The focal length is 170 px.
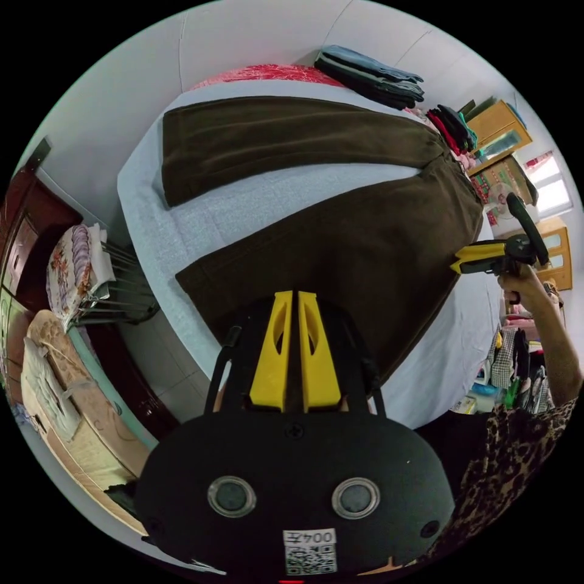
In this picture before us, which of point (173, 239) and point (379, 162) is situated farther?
point (379, 162)

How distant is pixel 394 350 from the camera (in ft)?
0.71

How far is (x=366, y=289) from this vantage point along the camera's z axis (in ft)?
0.72

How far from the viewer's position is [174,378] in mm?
817

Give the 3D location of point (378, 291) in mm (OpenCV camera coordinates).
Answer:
(116, -8, 224)

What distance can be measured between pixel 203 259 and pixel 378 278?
0.741 feet

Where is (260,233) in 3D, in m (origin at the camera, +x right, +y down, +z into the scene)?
(-0.040, -0.074, 0.191)

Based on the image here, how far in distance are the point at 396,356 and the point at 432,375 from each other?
0.469 ft

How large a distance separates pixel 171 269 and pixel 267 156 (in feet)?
0.68

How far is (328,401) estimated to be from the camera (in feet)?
0.20

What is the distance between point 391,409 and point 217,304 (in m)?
0.30

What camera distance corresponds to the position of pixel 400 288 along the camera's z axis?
0.24 metres

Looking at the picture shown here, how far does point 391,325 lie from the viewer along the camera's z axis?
0.728 feet

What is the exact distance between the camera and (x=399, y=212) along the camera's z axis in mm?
260

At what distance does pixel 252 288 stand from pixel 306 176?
19.2cm

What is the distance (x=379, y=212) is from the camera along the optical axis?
0.801 ft

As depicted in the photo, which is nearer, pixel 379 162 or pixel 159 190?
pixel 159 190

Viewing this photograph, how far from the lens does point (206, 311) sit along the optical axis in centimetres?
16.8

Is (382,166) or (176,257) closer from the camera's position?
(176,257)

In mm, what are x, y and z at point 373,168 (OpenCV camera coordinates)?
(159, -261, 270)

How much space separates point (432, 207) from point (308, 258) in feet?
1.23
